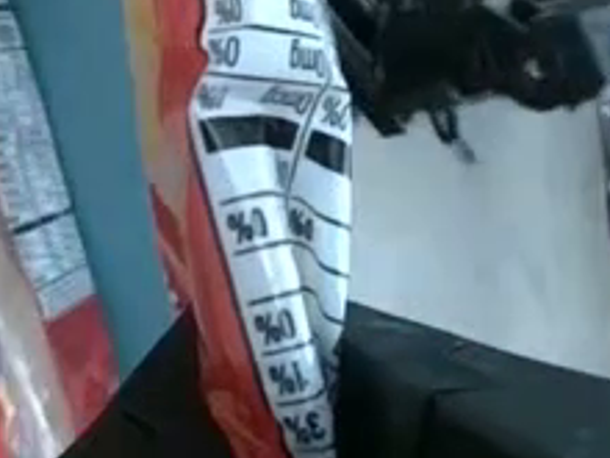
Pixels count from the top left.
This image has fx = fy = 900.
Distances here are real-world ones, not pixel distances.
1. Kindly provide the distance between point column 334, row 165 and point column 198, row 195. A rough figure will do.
0.01 meters
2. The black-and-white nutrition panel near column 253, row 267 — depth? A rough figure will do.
0.07 meters
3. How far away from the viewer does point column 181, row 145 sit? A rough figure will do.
0.07 meters
